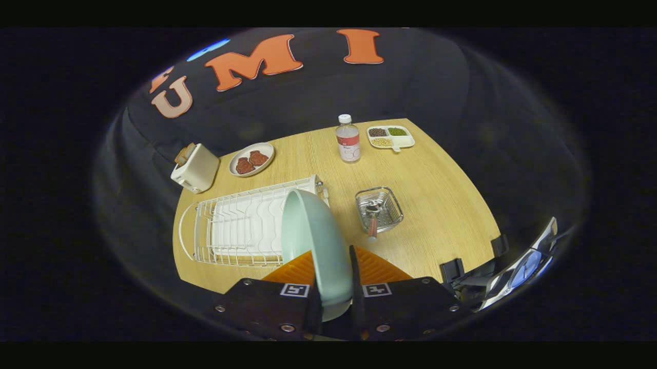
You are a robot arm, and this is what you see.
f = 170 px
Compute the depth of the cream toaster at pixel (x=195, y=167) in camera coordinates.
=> Looks like 462 millimetres.
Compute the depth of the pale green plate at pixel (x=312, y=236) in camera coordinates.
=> Looks like 103 millimetres.
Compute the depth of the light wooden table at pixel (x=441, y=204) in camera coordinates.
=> Looks like 385 millimetres.
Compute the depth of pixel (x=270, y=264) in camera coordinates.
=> Looks like 362 millimetres.
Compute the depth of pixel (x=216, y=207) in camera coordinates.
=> Looks like 481 millimetres.
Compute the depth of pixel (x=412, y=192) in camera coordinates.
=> Looks like 418 millimetres.
